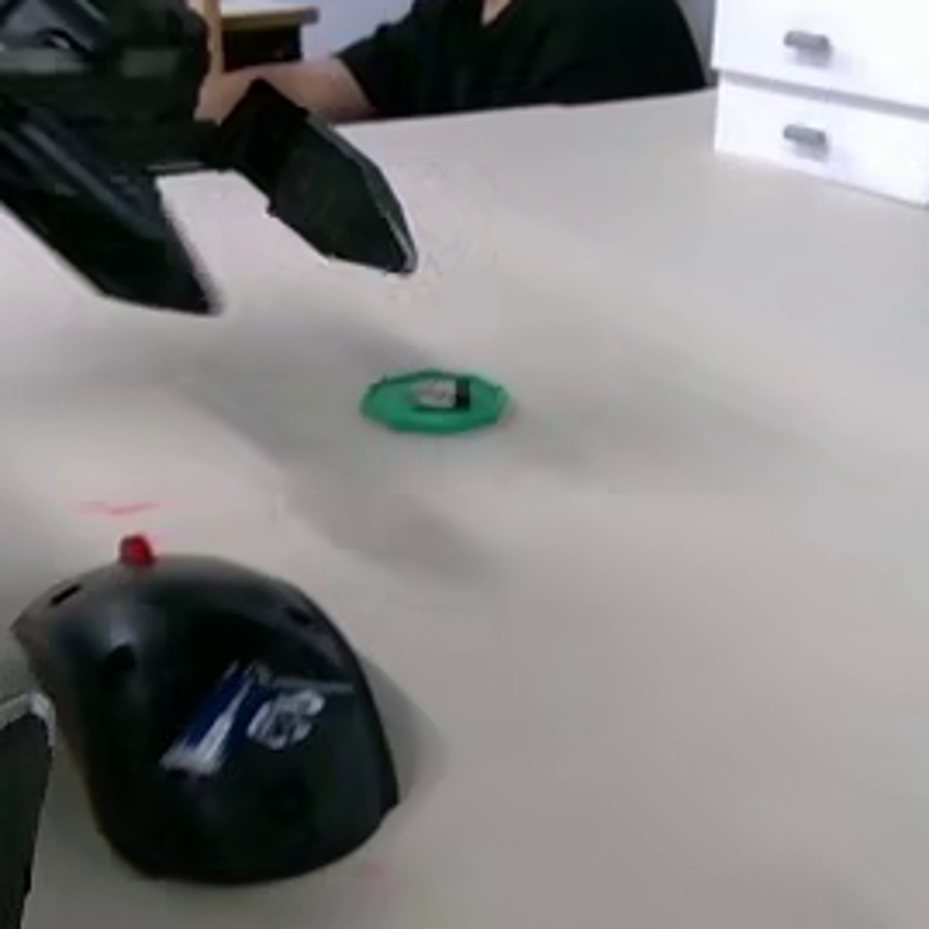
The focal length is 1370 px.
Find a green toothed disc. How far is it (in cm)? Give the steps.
Position in the image: (436, 398)
Edge pixels: (364, 402), (509, 402)
Size in the image = 509 - 364 = 145 px
Real size ≈ 4.7 cm
Distance = focal length * real size / size in the image = 1370 * 4.7 / 145 = 44.4 cm
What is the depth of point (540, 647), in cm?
32.0
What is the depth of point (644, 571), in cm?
35.2
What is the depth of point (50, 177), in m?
0.332
